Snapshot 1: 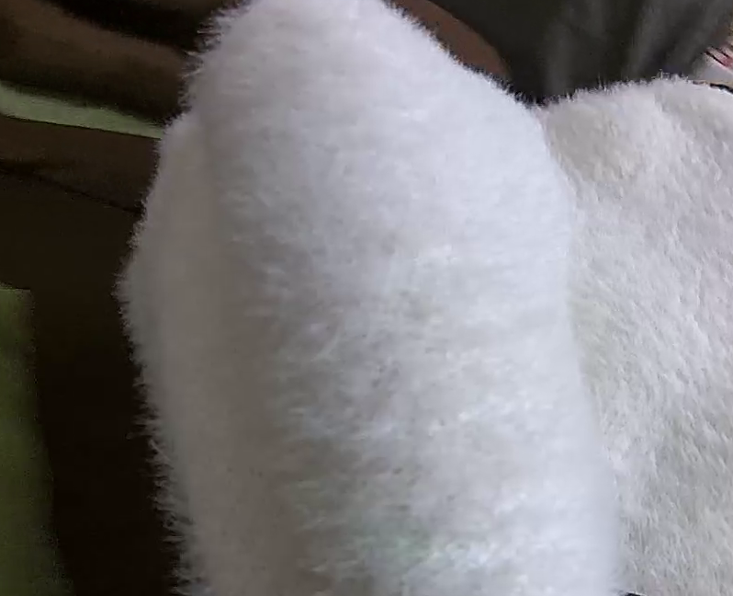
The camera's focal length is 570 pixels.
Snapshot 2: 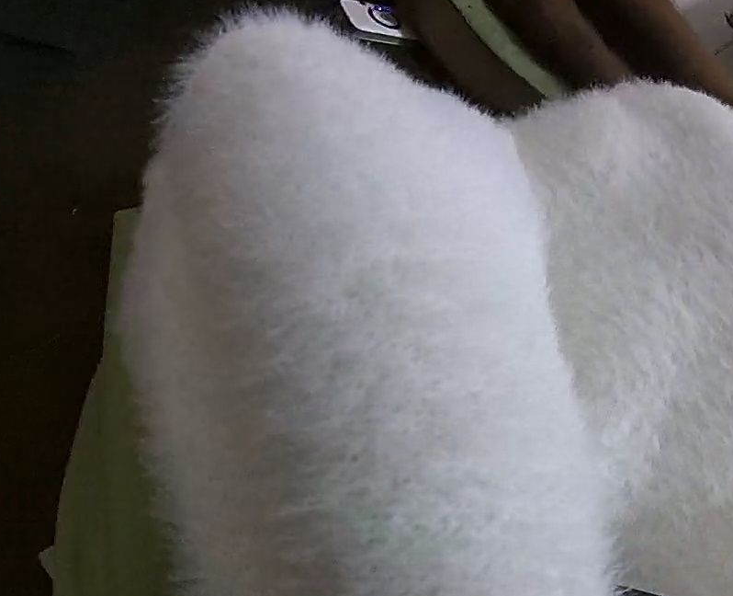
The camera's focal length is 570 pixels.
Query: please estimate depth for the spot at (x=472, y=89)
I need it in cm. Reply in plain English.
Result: 55.4 cm from the camera.
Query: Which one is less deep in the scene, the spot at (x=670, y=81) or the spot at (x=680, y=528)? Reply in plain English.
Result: The spot at (x=680, y=528) is closer to the camera.
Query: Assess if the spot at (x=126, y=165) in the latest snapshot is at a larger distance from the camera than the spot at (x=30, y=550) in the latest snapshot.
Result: Yes.
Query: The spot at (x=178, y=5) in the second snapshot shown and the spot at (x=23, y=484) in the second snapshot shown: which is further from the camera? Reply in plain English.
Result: That would be the spot at (x=178, y=5) in the second snapshot shown.
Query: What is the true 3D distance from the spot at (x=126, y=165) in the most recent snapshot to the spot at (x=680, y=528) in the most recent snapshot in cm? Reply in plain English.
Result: It comes to 34.0 cm.
